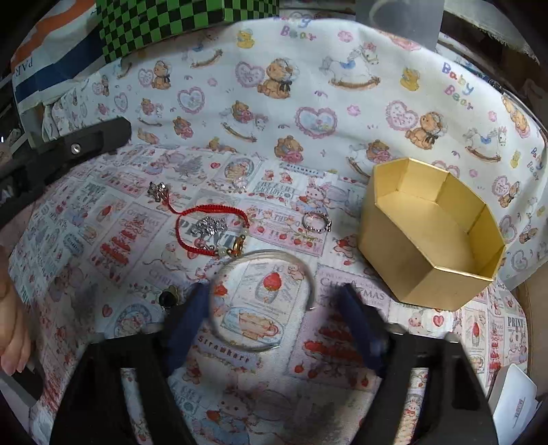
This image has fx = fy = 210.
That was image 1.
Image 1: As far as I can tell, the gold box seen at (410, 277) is 9.5 centimetres from the camera.
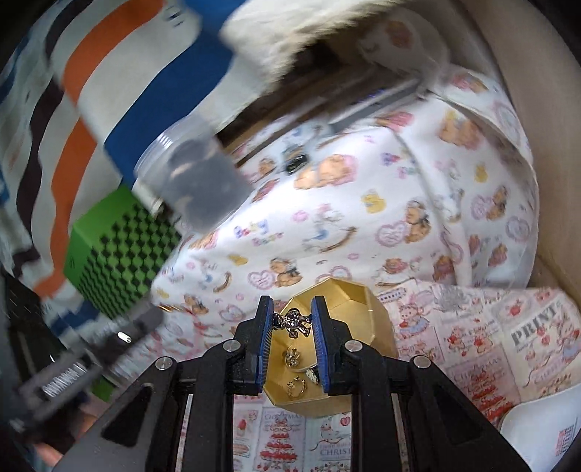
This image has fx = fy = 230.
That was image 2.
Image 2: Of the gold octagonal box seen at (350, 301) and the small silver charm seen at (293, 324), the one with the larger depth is the gold octagonal box.
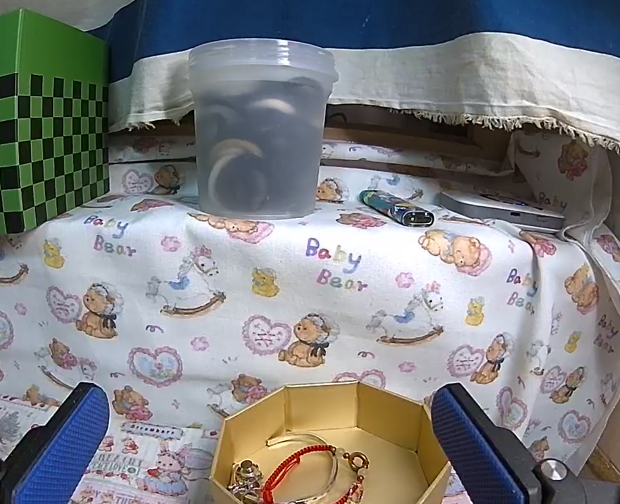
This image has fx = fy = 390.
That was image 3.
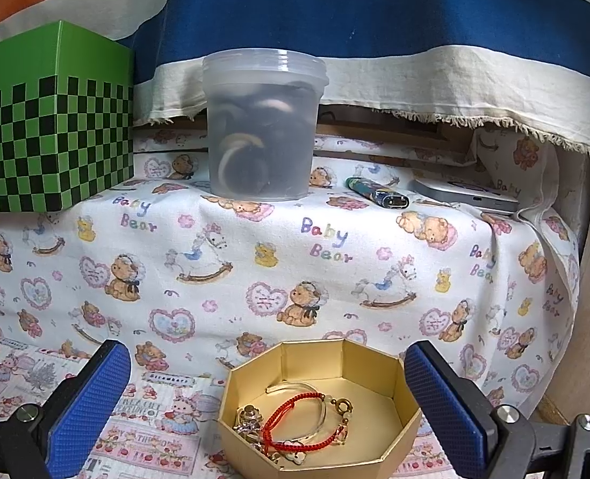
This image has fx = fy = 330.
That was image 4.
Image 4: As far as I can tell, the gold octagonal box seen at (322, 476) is 12.7 centimetres from the camera.
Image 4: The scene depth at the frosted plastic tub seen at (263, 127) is 20.7 centimetres.
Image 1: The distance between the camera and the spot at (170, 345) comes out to 6.4 centimetres.
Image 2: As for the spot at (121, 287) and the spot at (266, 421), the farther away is the spot at (121, 287).
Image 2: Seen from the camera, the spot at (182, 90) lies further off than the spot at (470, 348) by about 7.7 centimetres.
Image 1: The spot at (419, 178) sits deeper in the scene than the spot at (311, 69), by 3.2 centimetres.
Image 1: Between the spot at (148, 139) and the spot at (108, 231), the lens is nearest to the spot at (108, 231).
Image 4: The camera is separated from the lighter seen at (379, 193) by 23.8 centimetres.
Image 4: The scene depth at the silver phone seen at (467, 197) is 24.9 centimetres.
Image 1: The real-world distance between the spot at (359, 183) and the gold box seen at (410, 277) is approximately 11.3 centimetres.
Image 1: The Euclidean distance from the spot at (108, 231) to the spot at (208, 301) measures 12.1 centimetres.
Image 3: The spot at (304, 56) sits 20.0 centimetres from the camera.
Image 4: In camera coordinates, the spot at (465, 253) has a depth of 22.1 centimetres.
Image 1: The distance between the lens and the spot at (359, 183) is 18.4 centimetres.
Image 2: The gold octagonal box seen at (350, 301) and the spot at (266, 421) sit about 15.0 centimetres from each other.
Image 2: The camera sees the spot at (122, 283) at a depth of 22.0 centimetres.
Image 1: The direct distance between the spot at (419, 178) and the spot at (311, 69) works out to 13.4 centimetres.
